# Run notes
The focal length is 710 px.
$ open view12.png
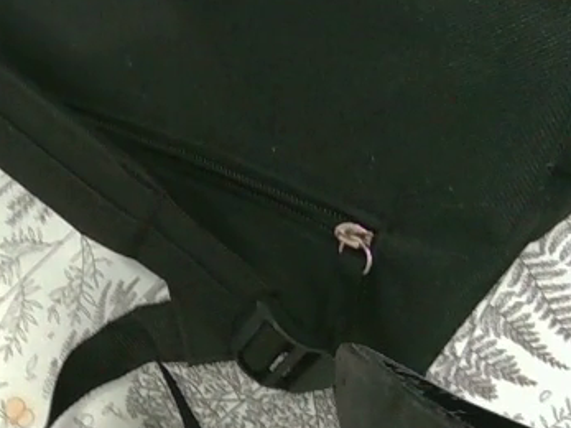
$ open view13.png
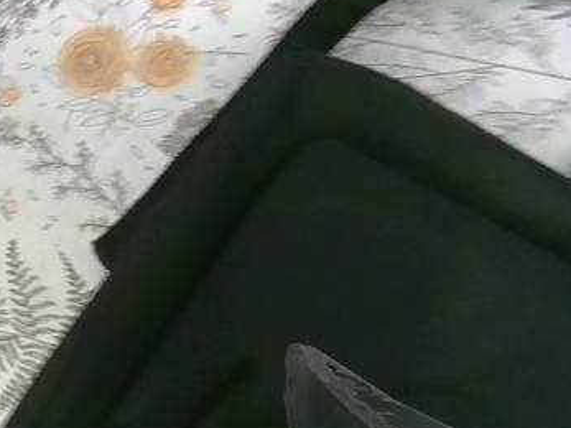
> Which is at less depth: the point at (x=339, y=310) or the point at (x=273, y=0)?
the point at (x=339, y=310)
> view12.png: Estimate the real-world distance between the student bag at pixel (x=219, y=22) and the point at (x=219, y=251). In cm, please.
around 7.3 centimetres
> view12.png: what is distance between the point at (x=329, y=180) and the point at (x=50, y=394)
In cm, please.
around 16.7 centimetres
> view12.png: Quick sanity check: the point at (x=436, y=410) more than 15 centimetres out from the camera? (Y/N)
N
